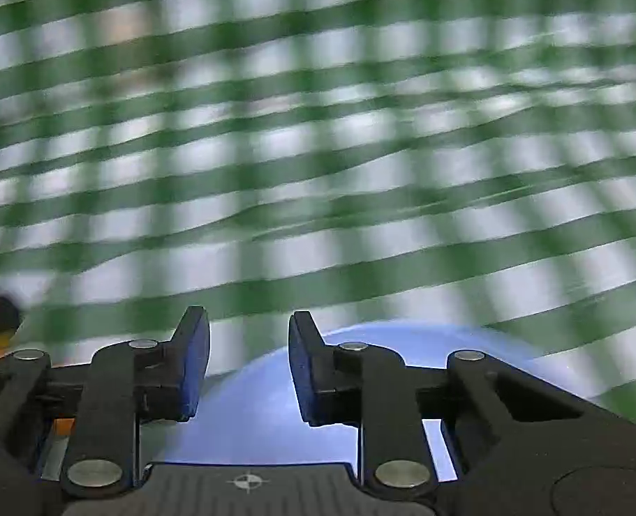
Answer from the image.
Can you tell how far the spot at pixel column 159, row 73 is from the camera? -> 42.1 centimetres
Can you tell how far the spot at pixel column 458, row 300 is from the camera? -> 28.5 centimetres
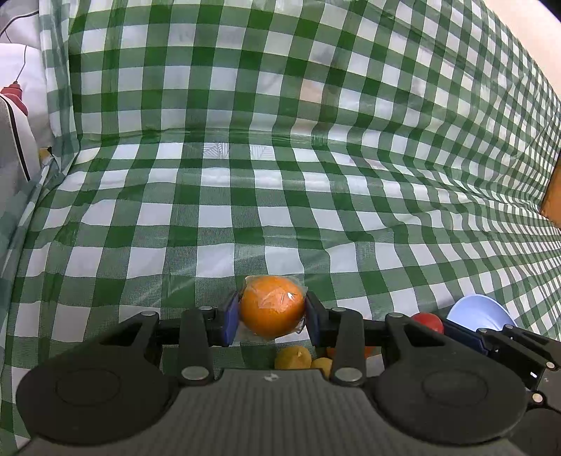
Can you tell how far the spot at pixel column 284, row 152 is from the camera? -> 34.8 centimetres
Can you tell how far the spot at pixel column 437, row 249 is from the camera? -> 29.6 centimetres
